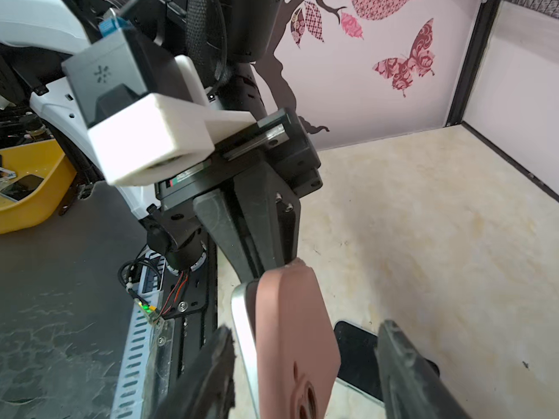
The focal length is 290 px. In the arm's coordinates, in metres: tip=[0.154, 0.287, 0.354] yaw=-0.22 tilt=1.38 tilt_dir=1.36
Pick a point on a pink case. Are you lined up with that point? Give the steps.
Pink case: pixel (298, 351)
Going straight down, the gripper lands at: (304, 390)
Error right in the picture ≈ -0.003 m
Error up in the picture ≈ 0.014 m
Picture right, in the arm's axes = (cos(yaw), sin(yaw)) = (cos(-0.22), sin(-0.22)) = (0.976, -0.218)
Picture up, in the arm's axes = (-sin(yaw), cos(yaw)) = (0.218, 0.976)
Move = error right × picture right + error up × picture up = -0.003 × (0.976, -0.218) + 0.014 × (0.218, 0.976) = (0.000, 0.014) m
New position = tip + move = (0.154, 0.287) + (0.000, 0.014) = (0.154, 0.301) m
Length of the move = √(0.000² + 0.014²) = 0.014 m
Lined up (within 0.02 m)? 0.014 < 0.02, so yes
